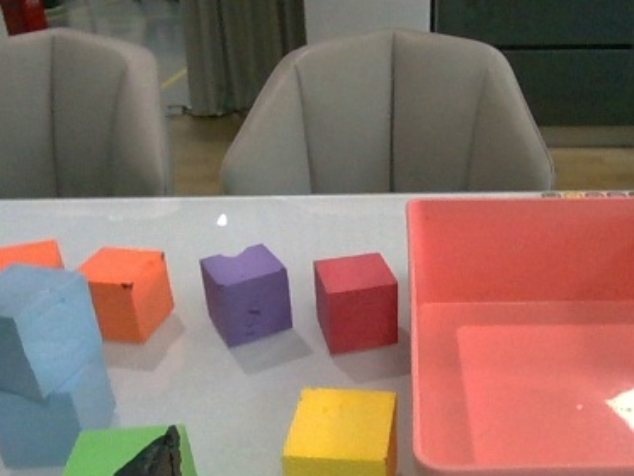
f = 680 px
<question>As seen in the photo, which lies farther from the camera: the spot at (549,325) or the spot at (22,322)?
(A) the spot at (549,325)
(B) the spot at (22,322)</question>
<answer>(A) the spot at (549,325)</answer>
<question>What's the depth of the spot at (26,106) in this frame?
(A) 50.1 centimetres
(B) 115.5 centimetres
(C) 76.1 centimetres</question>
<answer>(B) 115.5 centimetres</answer>
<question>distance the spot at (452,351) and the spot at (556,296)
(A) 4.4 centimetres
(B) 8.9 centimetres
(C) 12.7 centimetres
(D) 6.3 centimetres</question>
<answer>(C) 12.7 centimetres</answer>
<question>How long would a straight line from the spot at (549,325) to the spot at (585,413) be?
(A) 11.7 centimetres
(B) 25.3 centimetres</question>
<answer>(A) 11.7 centimetres</answer>
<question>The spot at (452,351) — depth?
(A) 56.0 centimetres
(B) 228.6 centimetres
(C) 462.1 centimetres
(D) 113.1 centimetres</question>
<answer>(A) 56.0 centimetres</answer>
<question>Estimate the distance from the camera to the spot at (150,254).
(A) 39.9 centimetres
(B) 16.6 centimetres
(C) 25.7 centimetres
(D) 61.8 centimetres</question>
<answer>(D) 61.8 centimetres</answer>
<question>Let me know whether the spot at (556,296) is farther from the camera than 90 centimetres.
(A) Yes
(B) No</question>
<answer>(B) No</answer>
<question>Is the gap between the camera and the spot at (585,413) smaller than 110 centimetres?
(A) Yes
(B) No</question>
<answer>(A) Yes</answer>
